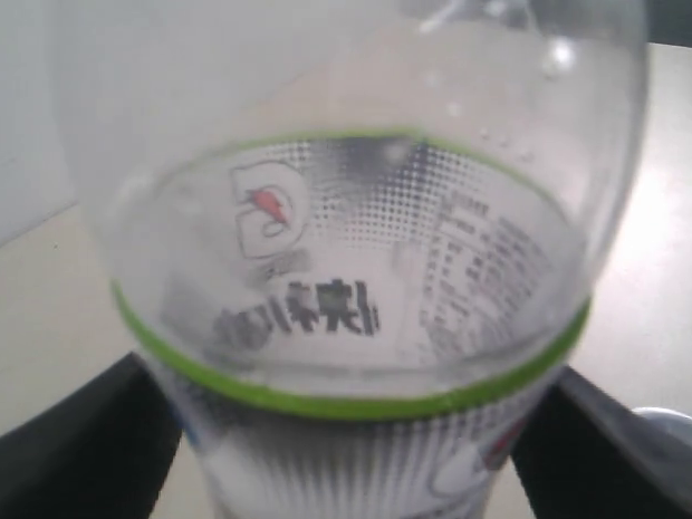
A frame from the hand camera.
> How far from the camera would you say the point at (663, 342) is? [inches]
About 9.9 in.
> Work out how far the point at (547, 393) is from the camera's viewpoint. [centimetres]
About 9.9 cm.
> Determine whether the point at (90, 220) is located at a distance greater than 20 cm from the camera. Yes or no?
Yes.
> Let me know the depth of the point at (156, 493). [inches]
About 4.2 in.
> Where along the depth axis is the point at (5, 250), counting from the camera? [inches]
About 12.1 in.
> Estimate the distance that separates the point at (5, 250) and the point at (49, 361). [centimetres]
About 10.0 cm.
